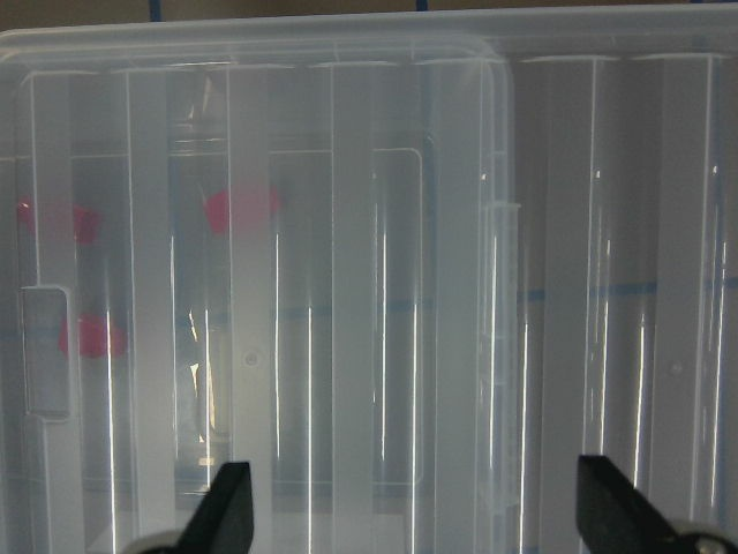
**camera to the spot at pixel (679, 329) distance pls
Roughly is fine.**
Close to 30 cm.

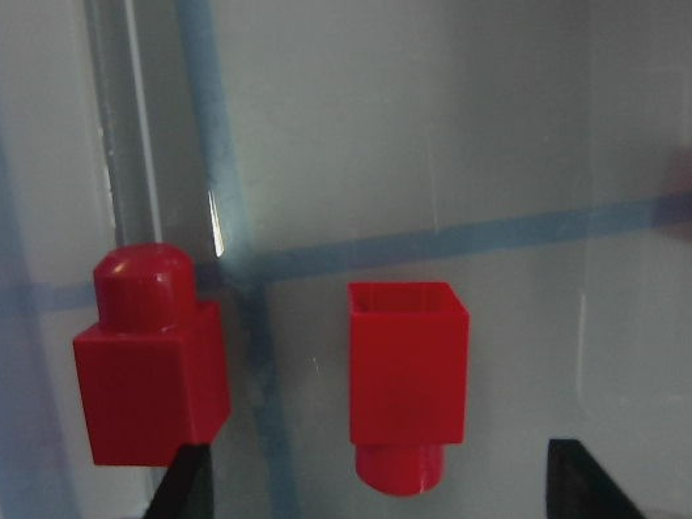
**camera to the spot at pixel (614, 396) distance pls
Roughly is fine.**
Close to 21 cm.

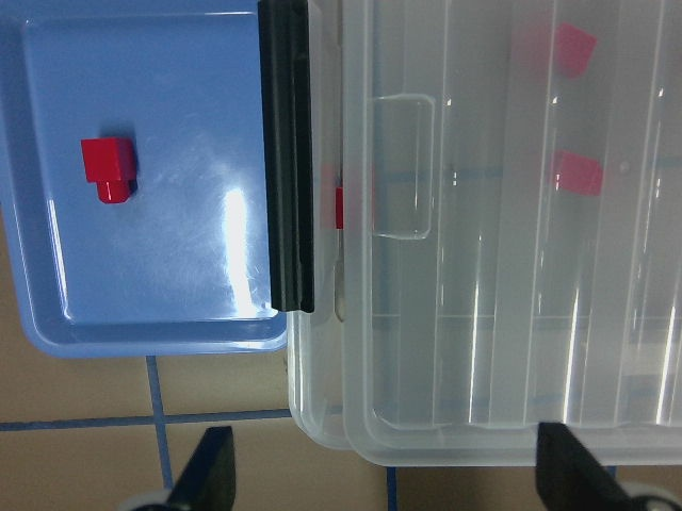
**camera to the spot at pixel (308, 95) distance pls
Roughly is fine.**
Close to 28 cm.

